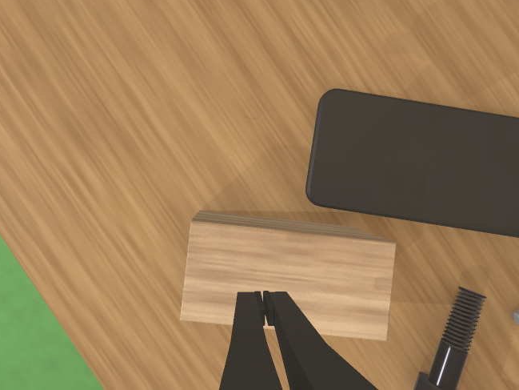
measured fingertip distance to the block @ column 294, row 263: 1.4 inches
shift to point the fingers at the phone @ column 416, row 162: right 4.2 inches, up 2.2 inches
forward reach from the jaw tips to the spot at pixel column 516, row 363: 3.7 inches
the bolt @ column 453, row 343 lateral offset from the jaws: right 4.9 inches
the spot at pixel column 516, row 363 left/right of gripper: right
